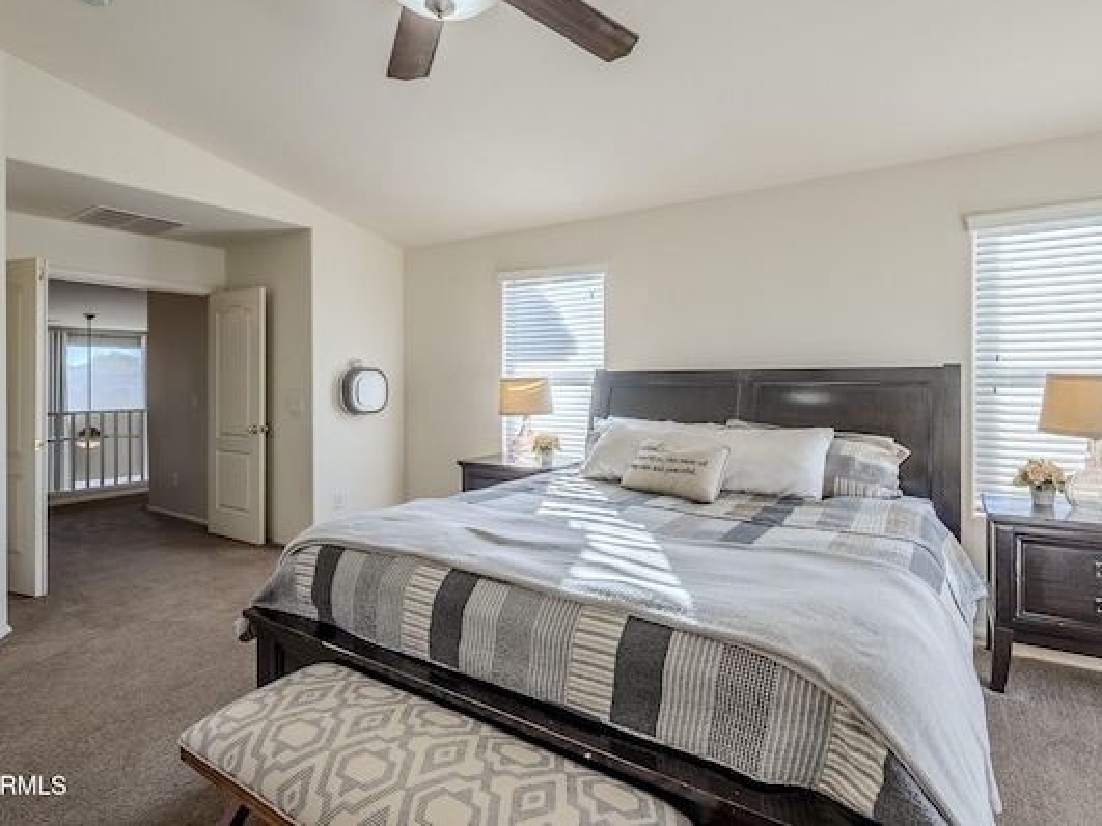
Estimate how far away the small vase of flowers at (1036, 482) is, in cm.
254.9
